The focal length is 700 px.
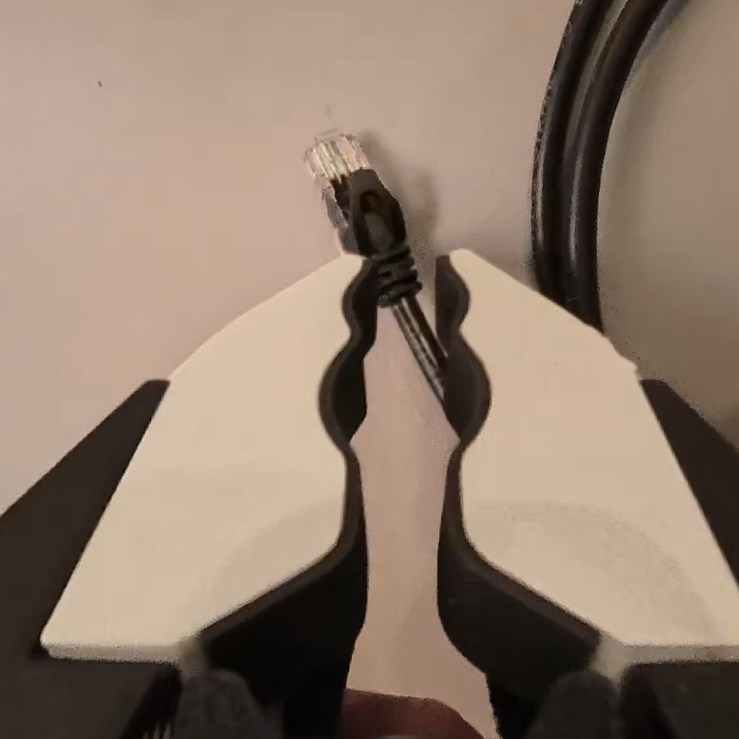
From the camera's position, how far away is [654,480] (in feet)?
0.258

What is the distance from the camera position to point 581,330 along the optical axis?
101 millimetres

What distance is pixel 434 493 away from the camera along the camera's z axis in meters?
0.166

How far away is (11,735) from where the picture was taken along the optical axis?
2.38 inches

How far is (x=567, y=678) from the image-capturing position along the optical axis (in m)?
0.061

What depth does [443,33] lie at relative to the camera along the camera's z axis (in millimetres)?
141

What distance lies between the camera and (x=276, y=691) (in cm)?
7.6

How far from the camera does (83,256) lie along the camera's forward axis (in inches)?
8.30
